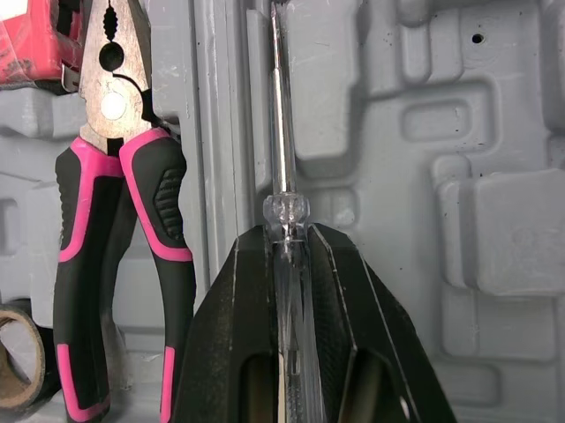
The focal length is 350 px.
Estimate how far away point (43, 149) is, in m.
0.15
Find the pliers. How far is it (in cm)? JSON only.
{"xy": [93, 167], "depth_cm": 11.6}
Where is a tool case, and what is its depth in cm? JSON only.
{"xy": [428, 101], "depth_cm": 9.8}
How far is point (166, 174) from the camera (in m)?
0.11
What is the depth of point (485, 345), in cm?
10.0
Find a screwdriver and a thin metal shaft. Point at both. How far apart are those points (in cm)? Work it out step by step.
Screwdriver: pixel (285, 207), depth ≈ 10.3 cm
Thin metal shaft: pixel (283, 138), depth ≈ 10.5 cm
Offset in the image plane ≈ 2.1 cm
Depth offset = 10.5 − 10.3 = 0.2 cm
Total distance = √(offset in the image plane² + depth offset²) = √(2.1² + 0.2²) = 2.1 cm
